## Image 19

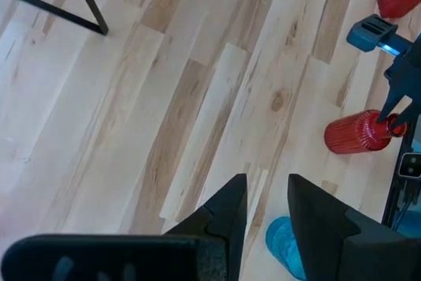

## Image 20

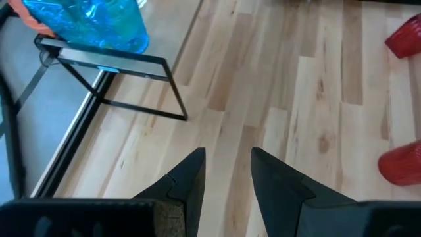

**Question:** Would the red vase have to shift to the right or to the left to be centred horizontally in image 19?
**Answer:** Left

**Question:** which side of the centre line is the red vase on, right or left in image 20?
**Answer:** Right

